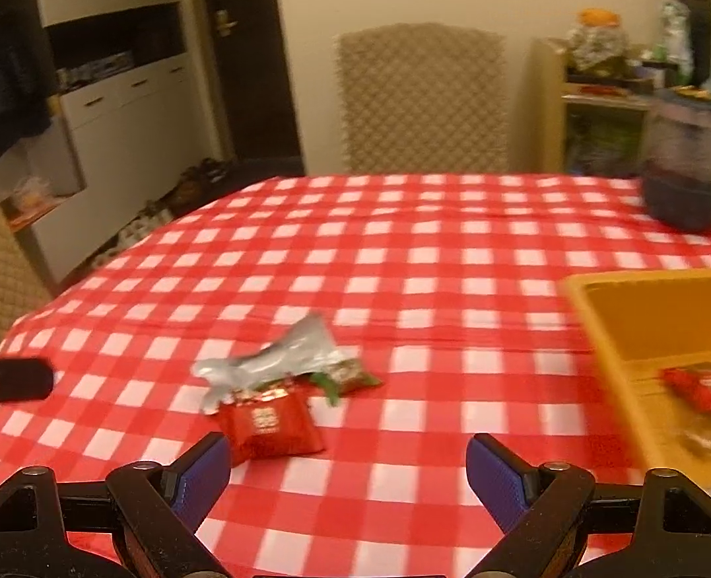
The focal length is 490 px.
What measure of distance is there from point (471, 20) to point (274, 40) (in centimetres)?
199.0

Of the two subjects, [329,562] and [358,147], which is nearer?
[329,562]

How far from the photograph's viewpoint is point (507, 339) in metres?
0.38

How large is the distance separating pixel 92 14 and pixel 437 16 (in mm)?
1833

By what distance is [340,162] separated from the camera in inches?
60.42

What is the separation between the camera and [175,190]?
2.81 meters

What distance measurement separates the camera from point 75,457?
31.4 centimetres

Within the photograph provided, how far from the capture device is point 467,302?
16.71 inches

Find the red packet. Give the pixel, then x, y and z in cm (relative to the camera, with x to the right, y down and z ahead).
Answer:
[269,419], at (-5.4, 8.2, 30.1)

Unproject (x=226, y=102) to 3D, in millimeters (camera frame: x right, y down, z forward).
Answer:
(-873, -1291, 3142)

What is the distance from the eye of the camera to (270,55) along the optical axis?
2885mm

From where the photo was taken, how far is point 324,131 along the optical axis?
1497 millimetres

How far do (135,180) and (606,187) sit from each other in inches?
97.13

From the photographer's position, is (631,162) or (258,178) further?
(258,178)

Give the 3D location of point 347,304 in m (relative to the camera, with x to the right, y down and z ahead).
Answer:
(-0.007, 0.014, 0.443)

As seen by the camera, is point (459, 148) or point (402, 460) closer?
point (402, 460)

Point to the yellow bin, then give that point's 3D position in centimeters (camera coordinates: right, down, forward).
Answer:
(674, 316), at (24.5, 1.7, 32.2)

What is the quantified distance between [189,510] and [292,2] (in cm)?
152.1

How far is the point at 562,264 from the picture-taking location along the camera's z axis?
0.46 m
